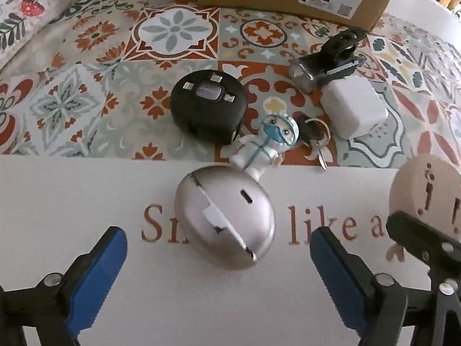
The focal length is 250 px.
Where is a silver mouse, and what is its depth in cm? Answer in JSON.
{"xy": [224, 210], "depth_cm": 12.6}
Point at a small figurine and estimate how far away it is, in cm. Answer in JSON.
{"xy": [262, 150], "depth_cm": 15.3}
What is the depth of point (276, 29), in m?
0.237
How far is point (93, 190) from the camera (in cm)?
15.8
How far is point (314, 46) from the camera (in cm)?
22.8
